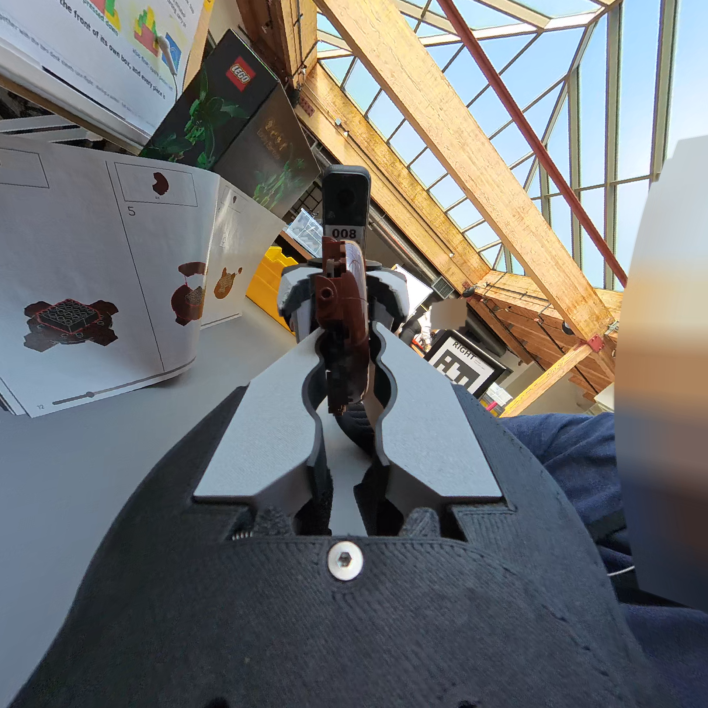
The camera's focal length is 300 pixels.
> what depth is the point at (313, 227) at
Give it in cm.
207 centimetres.
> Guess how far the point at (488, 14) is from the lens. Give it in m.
4.91 metres.
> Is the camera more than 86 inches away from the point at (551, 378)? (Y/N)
Y.
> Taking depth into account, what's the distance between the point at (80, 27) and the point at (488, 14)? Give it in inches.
297 inches.
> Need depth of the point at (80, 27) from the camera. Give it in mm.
206 millimetres.
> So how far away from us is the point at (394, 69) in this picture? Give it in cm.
365 centimetres.
